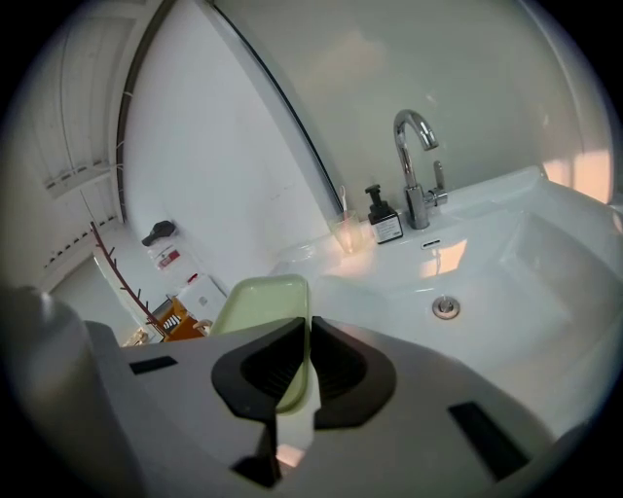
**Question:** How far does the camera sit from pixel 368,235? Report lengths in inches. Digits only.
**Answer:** 15.3

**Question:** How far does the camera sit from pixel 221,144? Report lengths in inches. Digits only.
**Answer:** 17.4

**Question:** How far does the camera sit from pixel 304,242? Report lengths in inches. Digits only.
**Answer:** 21.2

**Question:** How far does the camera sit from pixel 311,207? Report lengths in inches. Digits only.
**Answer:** 18.2

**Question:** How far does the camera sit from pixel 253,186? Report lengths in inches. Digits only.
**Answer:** 19.4

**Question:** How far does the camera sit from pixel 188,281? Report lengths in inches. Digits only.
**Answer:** 37.3

